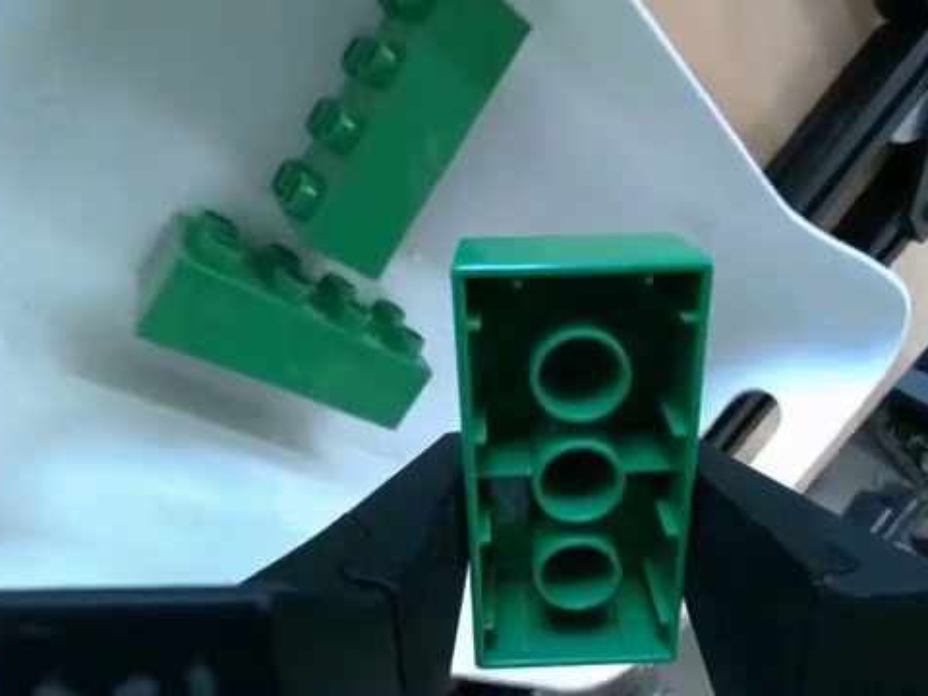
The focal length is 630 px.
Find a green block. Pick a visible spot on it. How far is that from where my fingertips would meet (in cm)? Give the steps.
Where the fingertips would meet: pixel (569, 457), depth: about 10.9 cm
Green block: pixel (424, 68), depth: about 12.7 cm
Forward = object depth - fingertip depth = 12.7 - 10.9 = 1.8 cm
Right of the fingertips: about -2.8 cm
Down from the fingertips: about -7.6 cm
Distance = sqrt(forward^2 + right^2 + down^2) = sqrt(1.8^2 + (-2.8)^2 + (-7.6)^2) = 8.3 cm
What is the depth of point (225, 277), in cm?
12.9
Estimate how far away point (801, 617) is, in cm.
6.2
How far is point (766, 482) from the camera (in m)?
0.083
